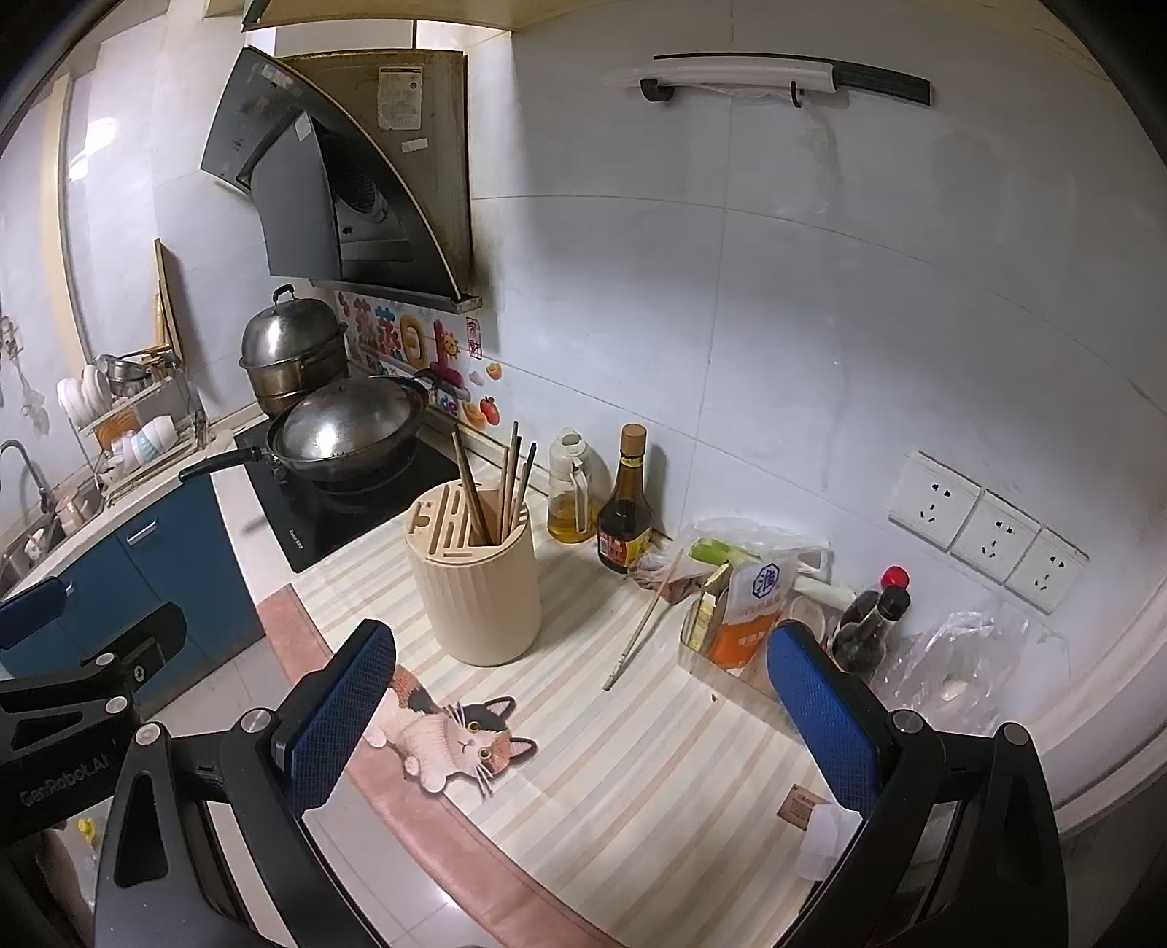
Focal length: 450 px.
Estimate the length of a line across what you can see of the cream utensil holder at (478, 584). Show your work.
Physical size ≈ 13.8 cm
Edges: (415, 580), (535, 566)
Size in the image = √((535 - 415)² + (580 - 566)²) = 121 px
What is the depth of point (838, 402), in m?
0.42
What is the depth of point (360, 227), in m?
0.71
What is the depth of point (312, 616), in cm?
60.3
